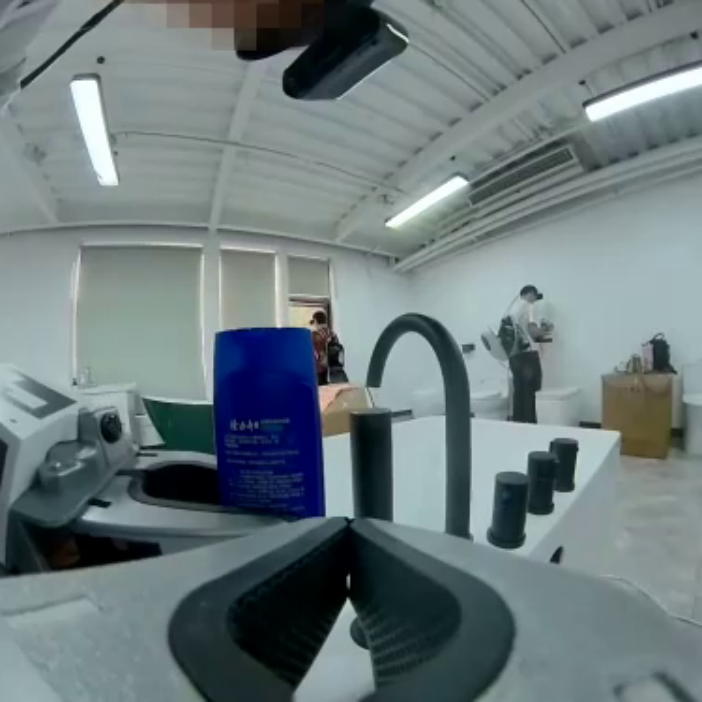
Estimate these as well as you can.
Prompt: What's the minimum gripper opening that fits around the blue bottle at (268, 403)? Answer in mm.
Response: 52 mm

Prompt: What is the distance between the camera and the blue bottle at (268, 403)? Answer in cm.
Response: 13.3 cm

